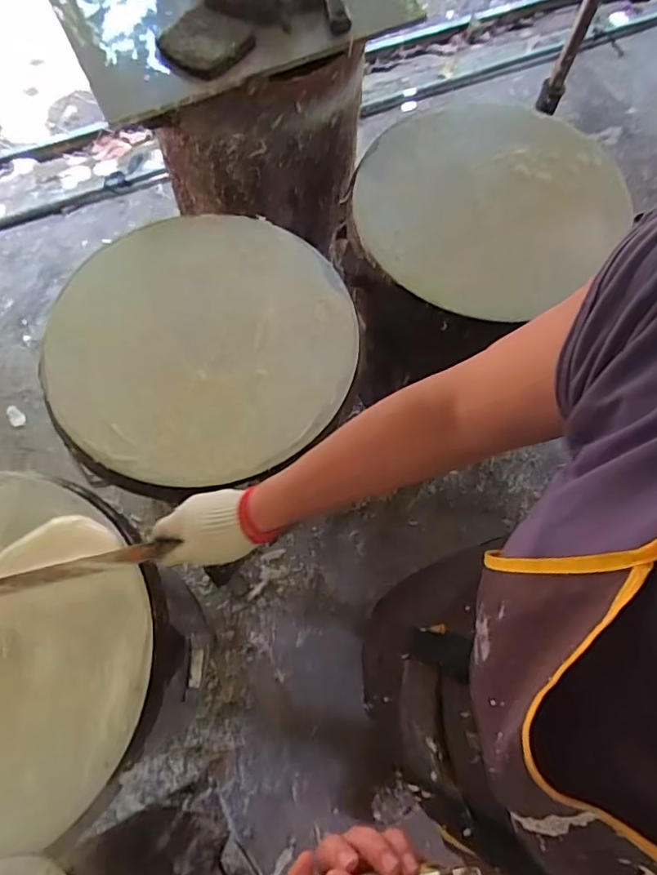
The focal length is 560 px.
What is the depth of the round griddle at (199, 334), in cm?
69.8
